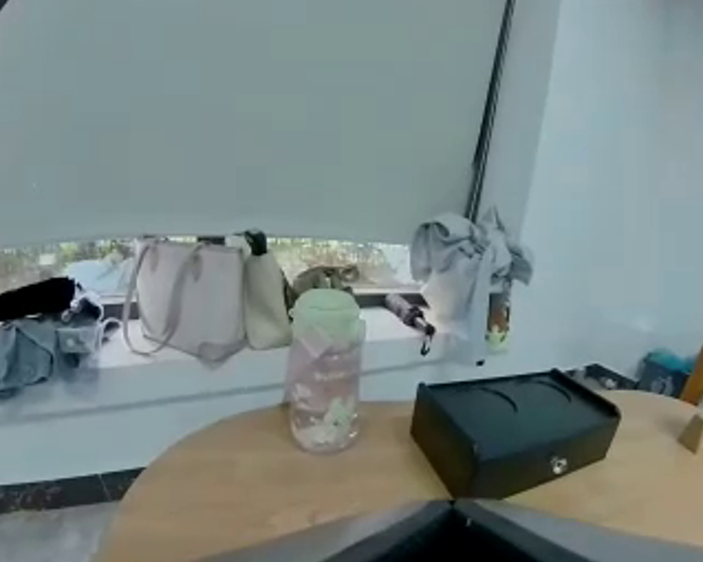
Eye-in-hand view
From where the camera stands, is the surface at x=501, y=329 or the surface at x=589, y=230 closer?
Answer:
surface at x=501, y=329
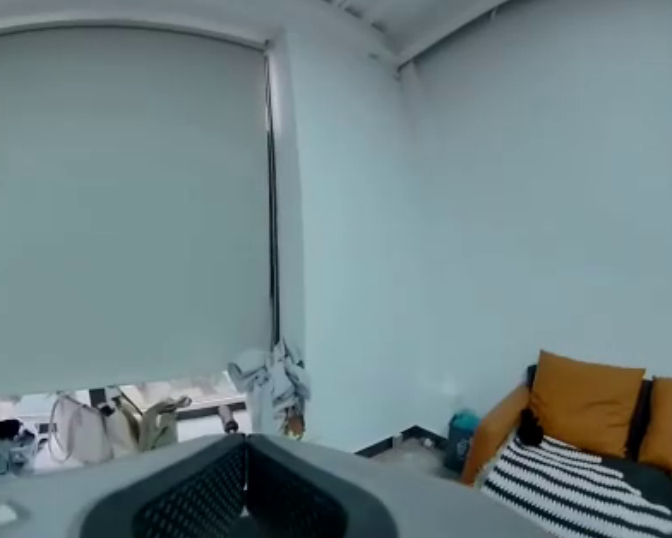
From where the camera stands, is the surface at x=455, y=156 or the surface at x=211, y=334 closer?
Answer:
surface at x=211, y=334
